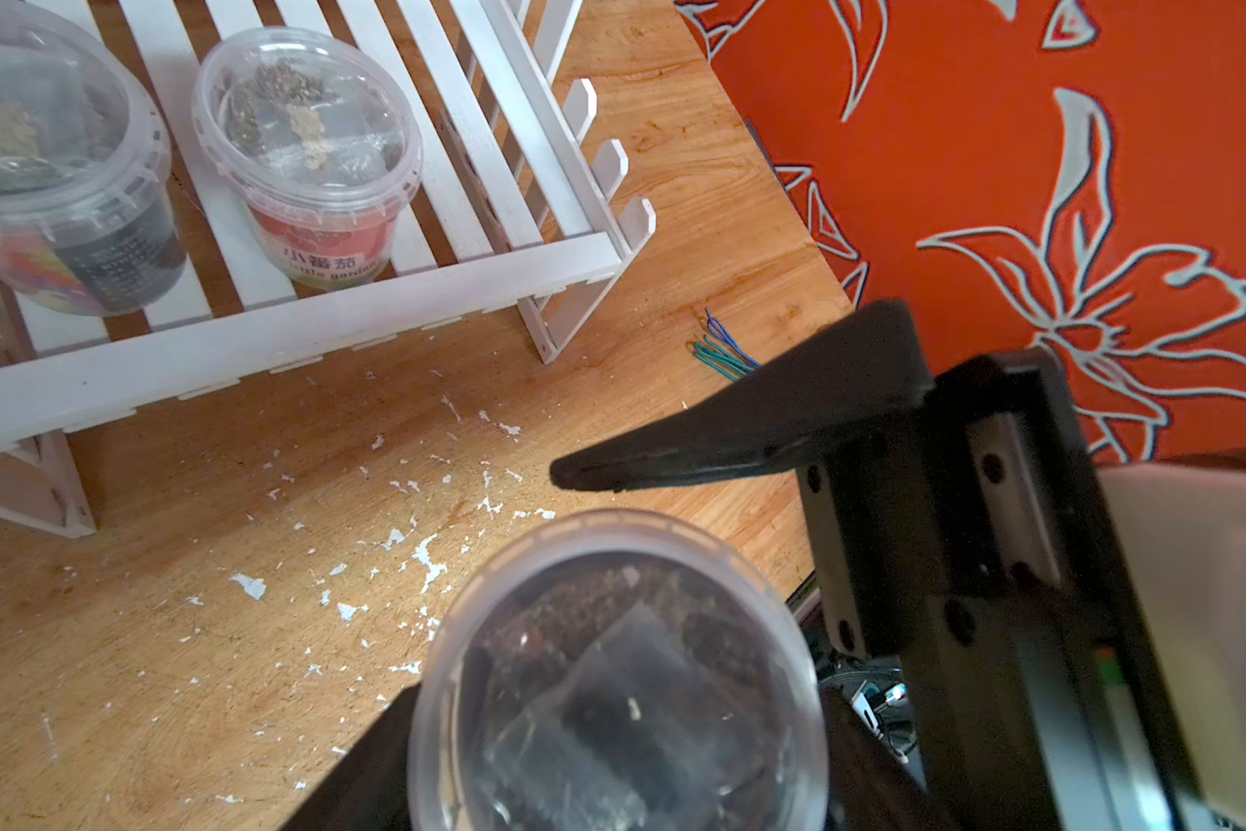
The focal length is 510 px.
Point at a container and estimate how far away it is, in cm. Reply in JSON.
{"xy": [302, 112], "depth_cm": 17.9}
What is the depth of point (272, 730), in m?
0.275
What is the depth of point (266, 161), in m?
0.168
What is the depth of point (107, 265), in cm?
16.7
